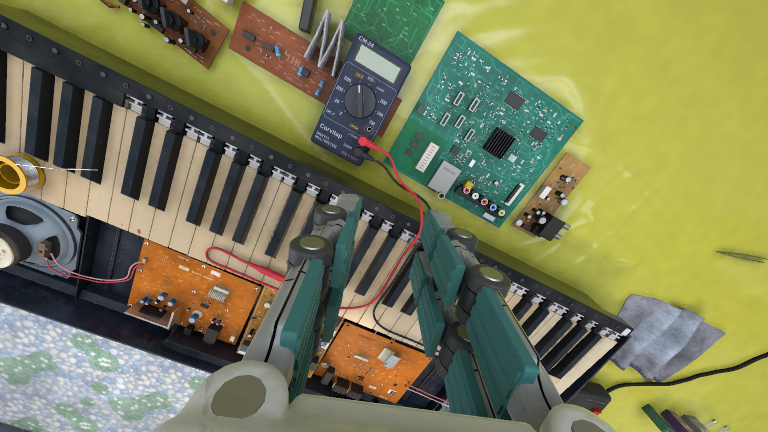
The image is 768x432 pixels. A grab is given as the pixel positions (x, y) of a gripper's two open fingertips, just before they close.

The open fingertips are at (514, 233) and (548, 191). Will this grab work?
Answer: No

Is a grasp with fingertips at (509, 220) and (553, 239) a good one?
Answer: Yes

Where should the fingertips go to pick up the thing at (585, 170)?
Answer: [[532, 187], [567, 208]]

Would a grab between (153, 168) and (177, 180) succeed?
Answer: Yes

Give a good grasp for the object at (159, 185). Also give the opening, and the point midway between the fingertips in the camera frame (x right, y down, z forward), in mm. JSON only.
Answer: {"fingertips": [[150, 164], [182, 178]], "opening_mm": 33, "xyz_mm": [-231, -47, 292]}

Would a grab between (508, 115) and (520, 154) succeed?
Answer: No

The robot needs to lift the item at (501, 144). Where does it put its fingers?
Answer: [[482, 132], [513, 152]]

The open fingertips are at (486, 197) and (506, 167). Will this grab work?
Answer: No

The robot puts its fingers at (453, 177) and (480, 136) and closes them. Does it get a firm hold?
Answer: No

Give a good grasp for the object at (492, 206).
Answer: [[472, 211], [489, 189]]

